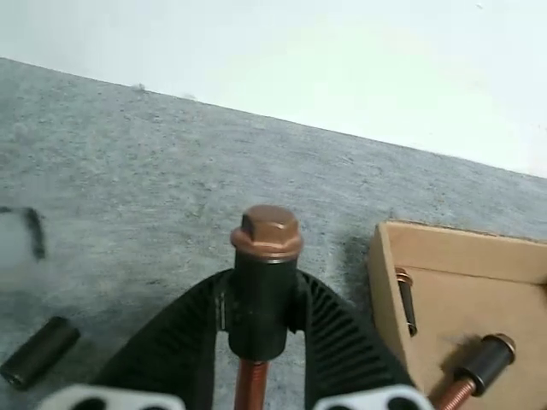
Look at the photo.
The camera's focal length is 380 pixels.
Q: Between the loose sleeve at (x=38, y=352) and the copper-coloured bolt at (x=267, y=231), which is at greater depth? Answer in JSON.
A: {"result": "loose sleeve"}
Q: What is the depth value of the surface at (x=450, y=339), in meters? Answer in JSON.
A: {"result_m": 0.240}
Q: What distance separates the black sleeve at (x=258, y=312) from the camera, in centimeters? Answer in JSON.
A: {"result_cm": 11.4}
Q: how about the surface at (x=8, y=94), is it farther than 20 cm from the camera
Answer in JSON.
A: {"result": true}
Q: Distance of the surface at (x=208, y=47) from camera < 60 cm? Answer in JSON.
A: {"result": true}
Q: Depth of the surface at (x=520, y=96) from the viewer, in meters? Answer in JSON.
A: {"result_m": 0.382}
